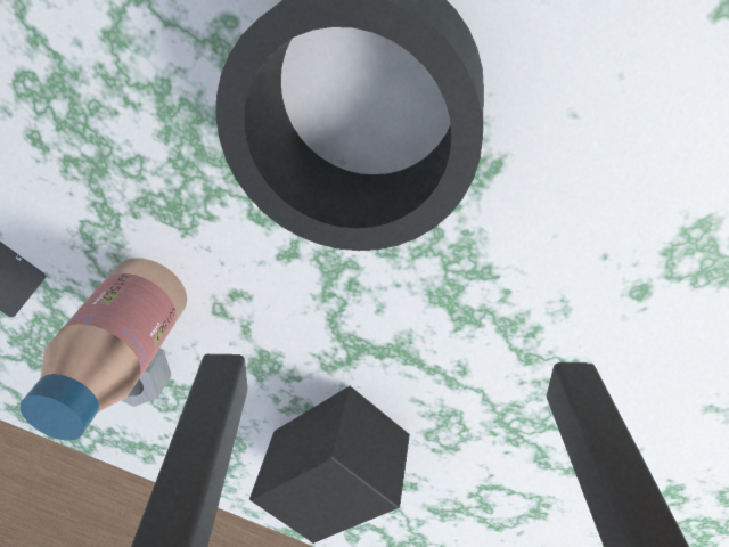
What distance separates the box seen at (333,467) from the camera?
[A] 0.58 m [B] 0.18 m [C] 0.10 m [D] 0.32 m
[D] 0.32 m
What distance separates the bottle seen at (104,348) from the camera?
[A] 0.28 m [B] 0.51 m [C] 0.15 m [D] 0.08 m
[A] 0.28 m
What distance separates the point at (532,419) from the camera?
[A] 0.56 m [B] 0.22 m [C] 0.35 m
[C] 0.35 m
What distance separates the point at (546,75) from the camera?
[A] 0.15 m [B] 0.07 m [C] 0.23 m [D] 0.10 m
[C] 0.23 m
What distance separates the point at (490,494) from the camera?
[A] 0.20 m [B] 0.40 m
[B] 0.40 m
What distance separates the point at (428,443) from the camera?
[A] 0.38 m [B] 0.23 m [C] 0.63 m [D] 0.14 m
[A] 0.38 m
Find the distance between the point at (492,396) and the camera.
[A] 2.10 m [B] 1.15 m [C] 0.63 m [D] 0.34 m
[D] 0.34 m
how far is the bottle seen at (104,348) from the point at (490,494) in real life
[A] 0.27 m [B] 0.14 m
[A] 0.27 m
